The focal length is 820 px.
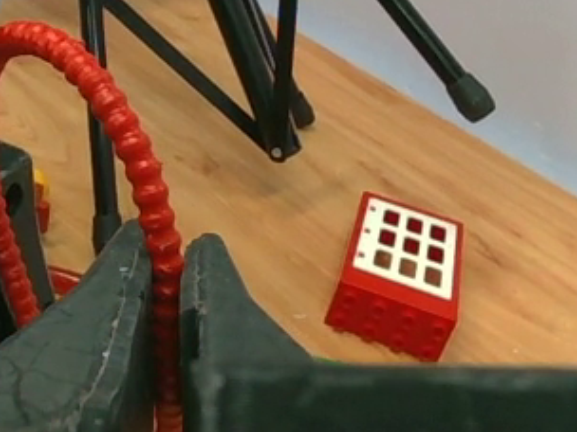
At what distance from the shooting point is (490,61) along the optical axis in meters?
0.686

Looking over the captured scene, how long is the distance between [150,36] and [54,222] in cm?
12.2

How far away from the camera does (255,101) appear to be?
49.2cm

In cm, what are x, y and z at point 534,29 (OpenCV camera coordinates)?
(19.3, -14.9, 65.4)

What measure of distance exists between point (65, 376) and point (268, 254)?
411 mm

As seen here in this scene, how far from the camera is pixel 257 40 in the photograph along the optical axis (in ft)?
1.591

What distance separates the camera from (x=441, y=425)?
0.113 feet

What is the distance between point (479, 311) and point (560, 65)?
0.823 feet

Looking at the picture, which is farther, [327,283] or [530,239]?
[530,239]

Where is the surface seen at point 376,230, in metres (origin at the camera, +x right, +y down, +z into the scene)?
(0.050, 0.007, 0.480)

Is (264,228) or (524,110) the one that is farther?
(524,110)

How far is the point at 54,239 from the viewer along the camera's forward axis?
0.450 metres

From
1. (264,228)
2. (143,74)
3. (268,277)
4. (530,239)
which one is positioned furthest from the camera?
(143,74)

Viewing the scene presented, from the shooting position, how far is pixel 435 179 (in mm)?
615

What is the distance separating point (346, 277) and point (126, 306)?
341 mm

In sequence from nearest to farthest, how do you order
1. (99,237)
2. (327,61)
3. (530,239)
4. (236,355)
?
(236,355), (99,237), (530,239), (327,61)

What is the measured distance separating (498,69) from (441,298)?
305mm

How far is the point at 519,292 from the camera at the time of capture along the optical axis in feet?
1.724

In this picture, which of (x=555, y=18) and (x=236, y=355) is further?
(x=555, y=18)

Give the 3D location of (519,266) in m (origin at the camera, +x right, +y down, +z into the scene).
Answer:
(0.148, 0.031, 0.549)

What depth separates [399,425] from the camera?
3.4 centimetres

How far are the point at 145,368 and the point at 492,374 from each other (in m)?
0.069

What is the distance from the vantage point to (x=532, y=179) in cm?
65.2
